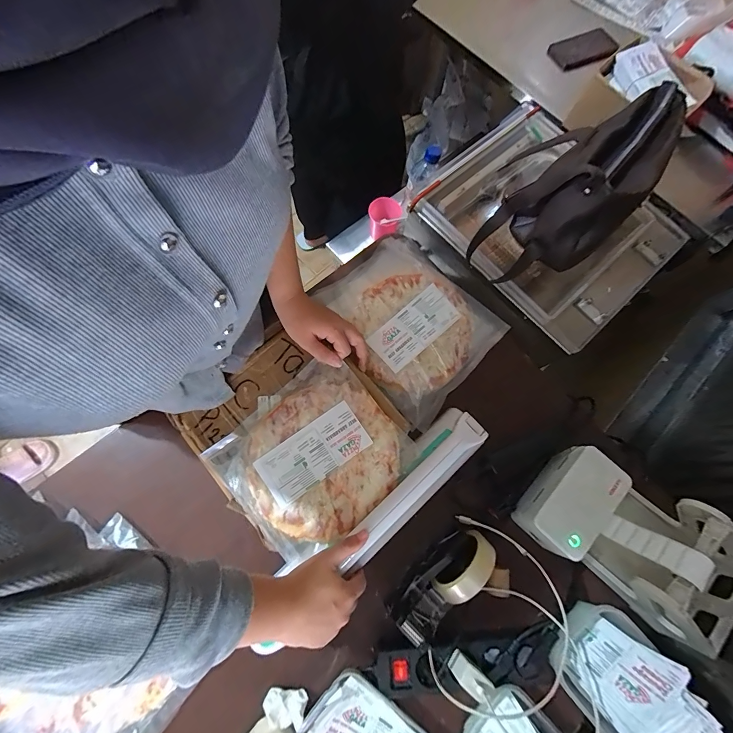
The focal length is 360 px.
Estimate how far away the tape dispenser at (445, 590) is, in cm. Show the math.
Edge pixels: (486, 539), (398, 629)
True size ≈ 17.4 cm
Size in pixels = √((486 - 398)² + (629 - 539)²) = 126 px
Depth = focal length × true size / size in pixels = 360 × 17.4 / 126 = 49.7 cm
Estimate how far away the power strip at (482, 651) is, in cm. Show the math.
Edge pixels: (364, 673), (559, 636)
True size ≈ 26.6 cm
Size in pixels = √((559 - 364)² + (673 - 636)²) = 198 px
Depth = focal length × true size / size in pixels = 360 × 26.6 / 198 = 48.4 cm
